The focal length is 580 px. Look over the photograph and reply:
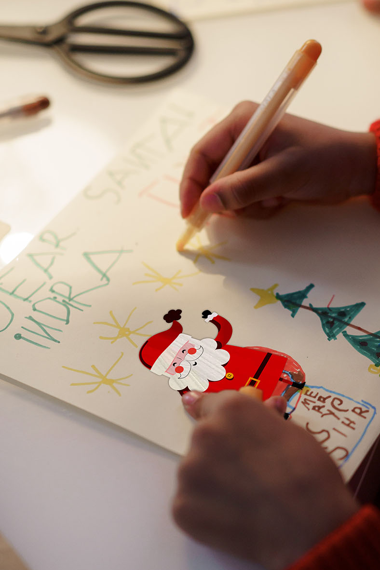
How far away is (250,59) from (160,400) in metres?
0.45

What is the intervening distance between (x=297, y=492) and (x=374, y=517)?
48 millimetres

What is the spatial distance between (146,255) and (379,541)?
29 cm

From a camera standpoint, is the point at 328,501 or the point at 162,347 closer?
the point at 328,501

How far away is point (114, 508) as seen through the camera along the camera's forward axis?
0.38 metres

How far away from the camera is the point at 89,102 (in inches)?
25.1

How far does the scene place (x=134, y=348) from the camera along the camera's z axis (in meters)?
0.45

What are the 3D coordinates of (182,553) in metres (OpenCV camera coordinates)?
(0.00, 0.16, 0.36)

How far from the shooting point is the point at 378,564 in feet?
1.16

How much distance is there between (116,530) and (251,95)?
1.54 feet

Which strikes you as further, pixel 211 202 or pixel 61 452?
pixel 211 202

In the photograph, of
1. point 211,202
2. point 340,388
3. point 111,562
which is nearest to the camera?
point 111,562

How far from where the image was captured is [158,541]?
1.20 feet

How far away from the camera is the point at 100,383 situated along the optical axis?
0.43 meters

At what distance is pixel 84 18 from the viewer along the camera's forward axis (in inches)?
28.1

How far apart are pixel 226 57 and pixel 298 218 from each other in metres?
0.25

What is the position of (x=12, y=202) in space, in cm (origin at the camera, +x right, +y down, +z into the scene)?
(-17, -8, 55)

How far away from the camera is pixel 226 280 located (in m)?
0.49

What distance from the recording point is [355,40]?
70 cm

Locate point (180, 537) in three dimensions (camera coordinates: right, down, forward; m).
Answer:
(-0.01, 0.16, 0.37)

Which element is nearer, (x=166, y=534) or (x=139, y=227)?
(x=166, y=534)

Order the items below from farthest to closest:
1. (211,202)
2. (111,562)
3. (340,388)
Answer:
(211,202) > (340,388) > (111,562)

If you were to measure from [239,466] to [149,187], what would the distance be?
29 centimetres
